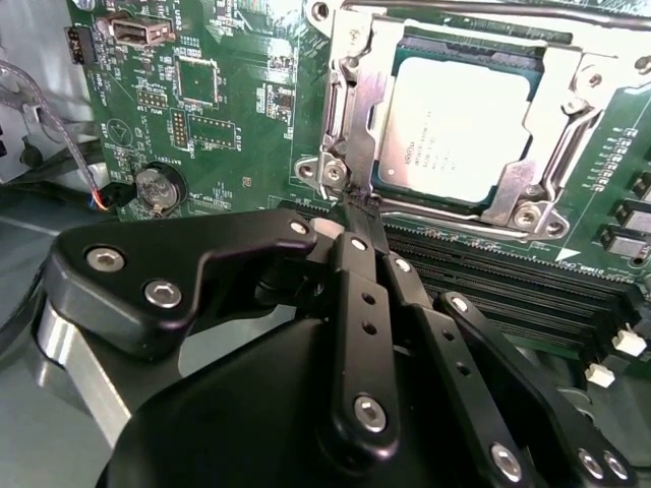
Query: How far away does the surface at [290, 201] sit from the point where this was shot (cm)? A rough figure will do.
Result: 17 centimetres
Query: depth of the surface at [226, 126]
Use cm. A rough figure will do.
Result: 16 centimetres
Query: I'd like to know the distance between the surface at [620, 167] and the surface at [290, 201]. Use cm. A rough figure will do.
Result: 12 centimetres
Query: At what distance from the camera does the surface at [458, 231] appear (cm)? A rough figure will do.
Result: 16 centimetres
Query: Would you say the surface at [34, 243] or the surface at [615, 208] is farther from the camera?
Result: The surface at [34, 243]
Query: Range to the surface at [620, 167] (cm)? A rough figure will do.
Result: 13 centimetres
